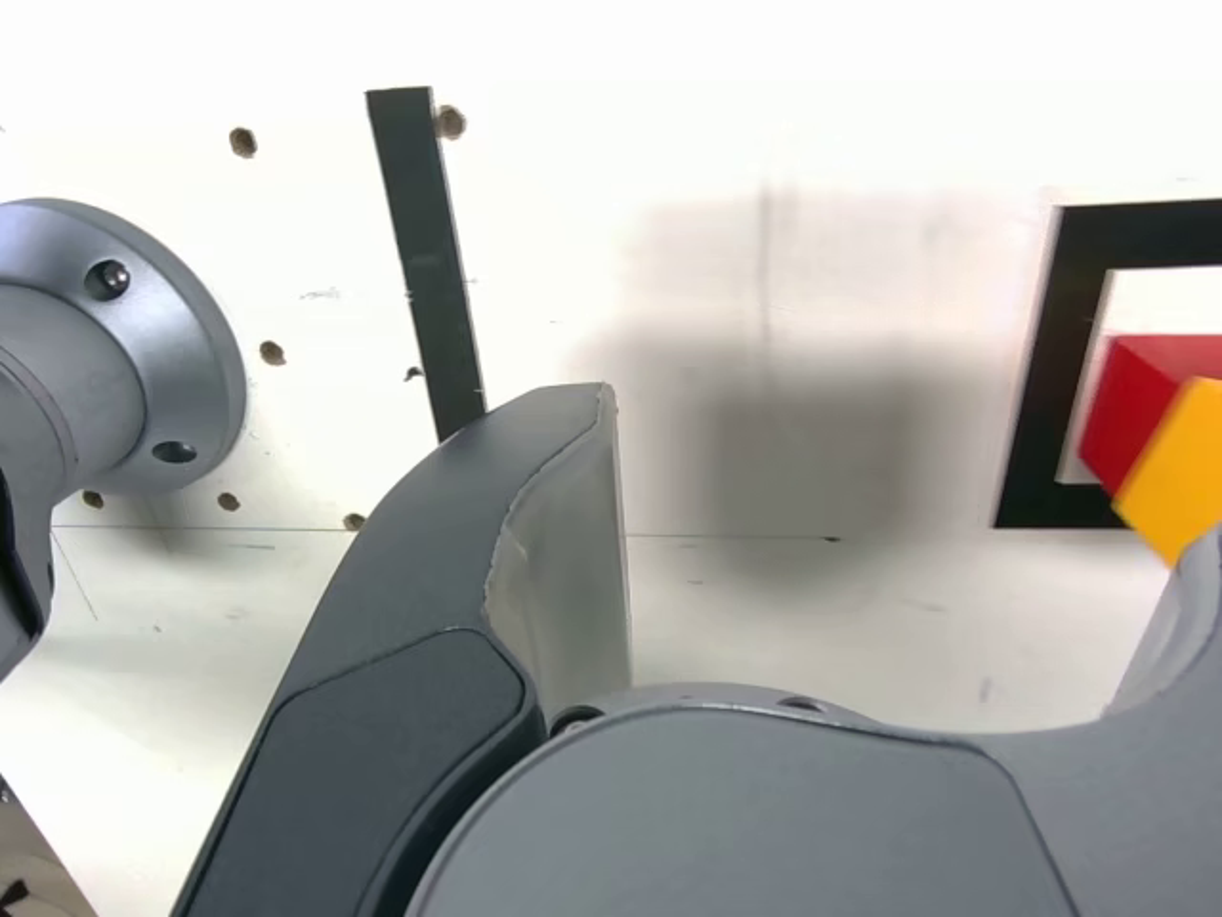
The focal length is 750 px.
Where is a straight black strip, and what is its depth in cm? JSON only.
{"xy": [401, 113], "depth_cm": 21.0}
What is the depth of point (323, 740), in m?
0.065
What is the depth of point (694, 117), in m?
0.202
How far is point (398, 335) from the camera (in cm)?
24.3
